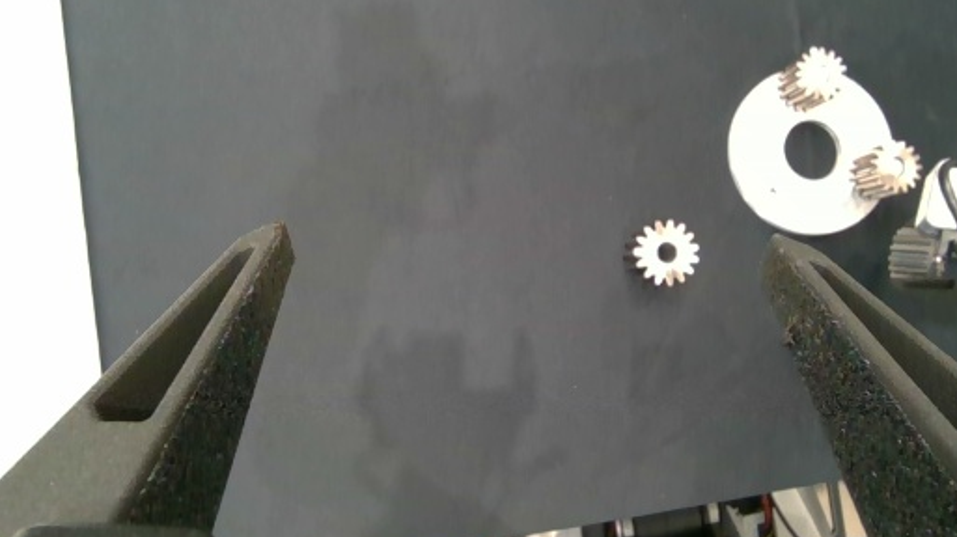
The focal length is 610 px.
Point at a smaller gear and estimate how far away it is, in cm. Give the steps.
Pixel: (666, 248)
Opposite edges: (644, 278), (686, 228)
Size in pixels = sqrt((686 - 644)^2 + (278 - 228)^2) = 65 px
True size ≈ 5.1 cm
Distance = focal length * true size / size in pixels = 610 * 5.1 / 65 = 47.9 cm
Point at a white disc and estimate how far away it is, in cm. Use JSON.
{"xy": [806, 206], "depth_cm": 49.8}
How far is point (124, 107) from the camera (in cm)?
46.8
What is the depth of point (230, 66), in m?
0.476
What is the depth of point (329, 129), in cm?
47.9
